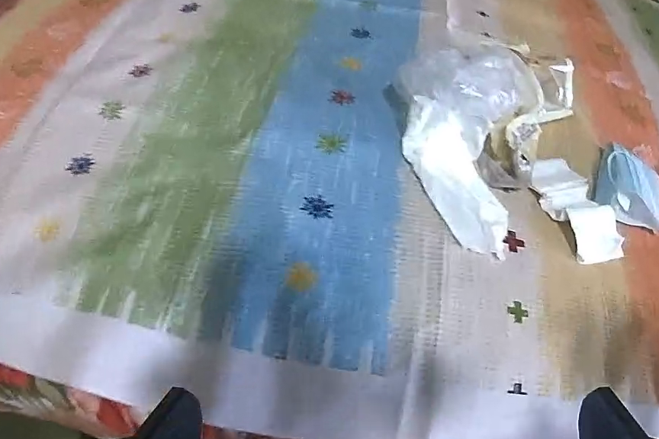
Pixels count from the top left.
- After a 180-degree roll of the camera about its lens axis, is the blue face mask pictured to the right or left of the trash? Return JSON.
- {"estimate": "left"}
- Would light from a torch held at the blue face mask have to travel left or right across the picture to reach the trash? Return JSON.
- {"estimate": "left"}
